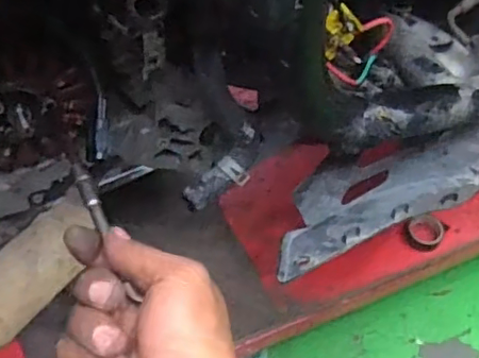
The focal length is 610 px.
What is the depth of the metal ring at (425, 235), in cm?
79.2
